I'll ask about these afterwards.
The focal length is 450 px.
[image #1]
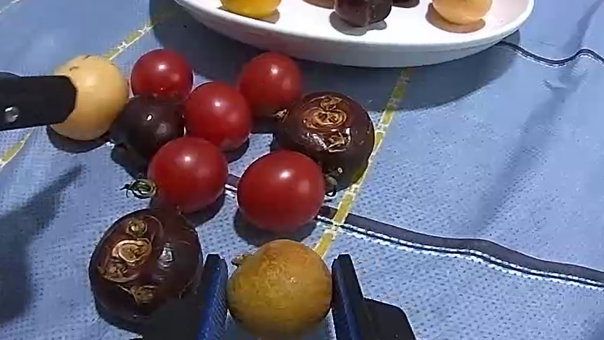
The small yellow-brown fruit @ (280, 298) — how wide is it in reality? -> 28 millimeters
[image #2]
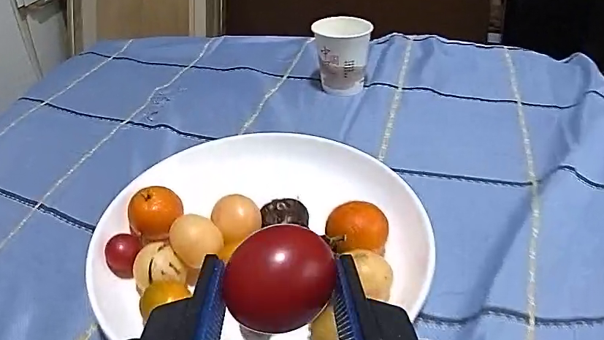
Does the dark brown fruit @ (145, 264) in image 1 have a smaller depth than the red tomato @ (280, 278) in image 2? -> nope
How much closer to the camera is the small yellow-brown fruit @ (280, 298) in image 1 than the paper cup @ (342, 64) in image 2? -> 419 millimeters
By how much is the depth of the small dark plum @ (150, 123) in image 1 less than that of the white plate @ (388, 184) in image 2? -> 188 millimeters
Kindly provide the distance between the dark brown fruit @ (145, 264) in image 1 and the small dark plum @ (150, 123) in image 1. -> 67 millimeters
